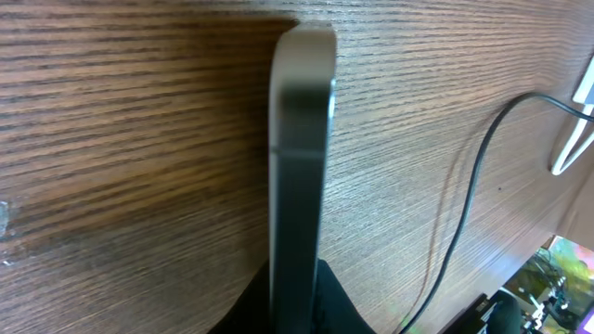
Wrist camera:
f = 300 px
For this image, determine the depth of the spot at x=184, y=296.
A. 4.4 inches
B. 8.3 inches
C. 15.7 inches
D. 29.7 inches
A.

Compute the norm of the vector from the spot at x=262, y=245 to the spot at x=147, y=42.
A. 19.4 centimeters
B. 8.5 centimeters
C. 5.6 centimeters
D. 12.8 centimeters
B.

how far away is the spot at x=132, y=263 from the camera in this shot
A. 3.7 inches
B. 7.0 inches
A.

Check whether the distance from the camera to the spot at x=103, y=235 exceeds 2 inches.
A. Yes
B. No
A.

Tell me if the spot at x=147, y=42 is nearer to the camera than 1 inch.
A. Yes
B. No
B.

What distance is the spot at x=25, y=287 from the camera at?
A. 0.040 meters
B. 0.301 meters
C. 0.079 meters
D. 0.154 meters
C.

